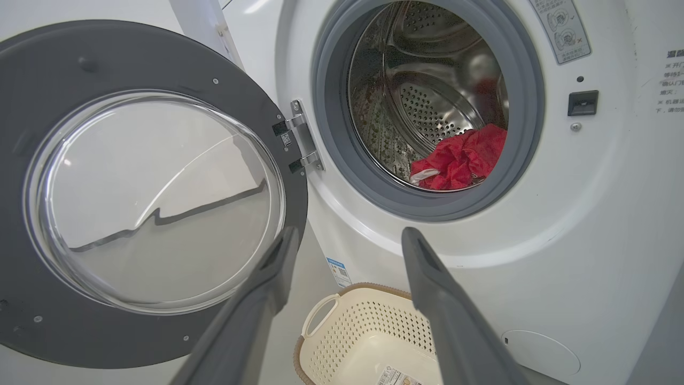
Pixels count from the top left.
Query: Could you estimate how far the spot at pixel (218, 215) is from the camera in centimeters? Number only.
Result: 38.8
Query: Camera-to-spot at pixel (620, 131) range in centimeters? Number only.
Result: 20.7
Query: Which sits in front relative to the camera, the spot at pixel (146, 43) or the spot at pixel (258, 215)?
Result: spot at pixel (146, 43)
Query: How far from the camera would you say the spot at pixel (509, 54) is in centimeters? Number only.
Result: 23.4
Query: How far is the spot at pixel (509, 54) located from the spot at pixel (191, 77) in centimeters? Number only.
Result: 36.0
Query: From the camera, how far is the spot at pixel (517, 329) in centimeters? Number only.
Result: 37.8
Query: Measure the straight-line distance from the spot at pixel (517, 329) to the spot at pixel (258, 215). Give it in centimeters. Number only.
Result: 43.6
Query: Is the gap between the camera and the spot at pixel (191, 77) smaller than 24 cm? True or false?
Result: false
